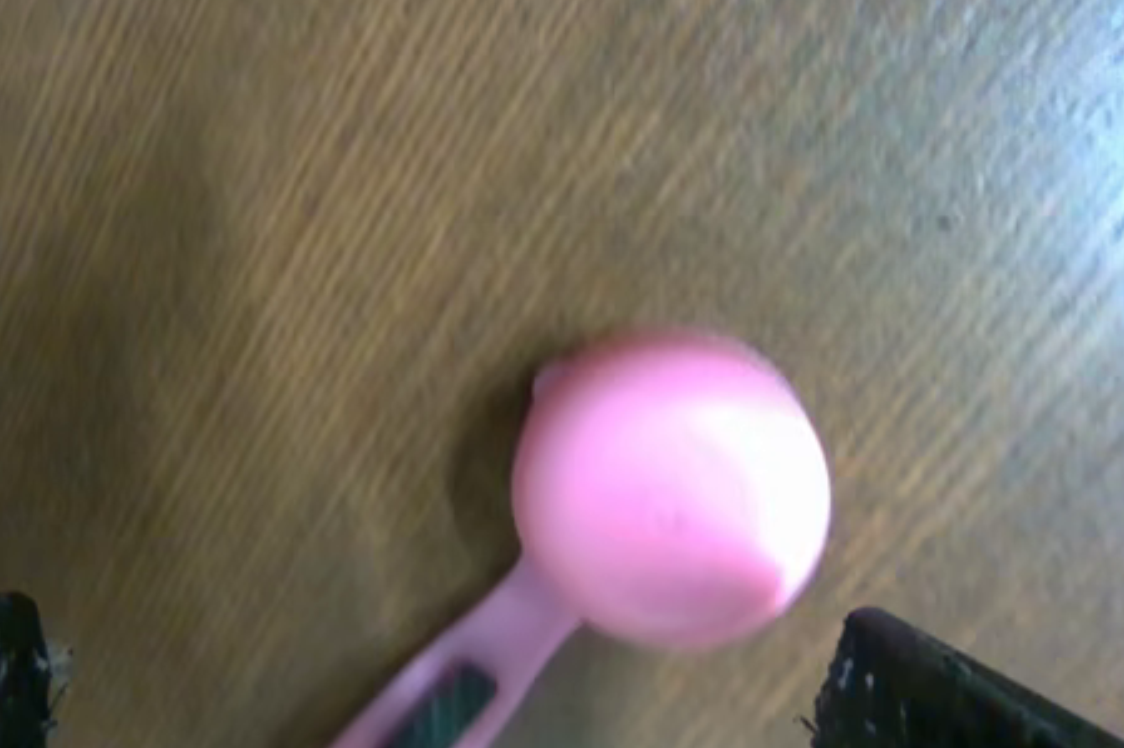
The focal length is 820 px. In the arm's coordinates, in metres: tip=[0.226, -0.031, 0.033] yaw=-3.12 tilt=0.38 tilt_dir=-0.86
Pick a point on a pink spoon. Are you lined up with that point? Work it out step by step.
Pink spoon: pixel (668, 485)
Going straight down, the gripper lands at: (512, 516)
Error right in the image ≈ 0.025 m
Error up in the image ≈ 0.013 m
Image right, in the arm's axes = (cos(yaw), sin(yaw)) = (cos(-3.12), sin(-3.12)) = (-1.000, -0.022)
Image up, in the arm's axes = (-sin(yaw), cos(yaw)) = (0.022, -1.000)
Move = error right × image right + error up × image up = 0.025 × (-1.000, -0.022) + 0.013 × (0.022, -1.000) = (-0.025, -0.014) m
Target = tip + move = (0.226, -0.031) + (-0.025, -0.014) = (0.201, -0.045) m
Length of the move = √((-0.025)² + (-0.014)²) = 0.029 m
Lined up (within 0.02 m)? 0.029 ≥ 0.02, so no
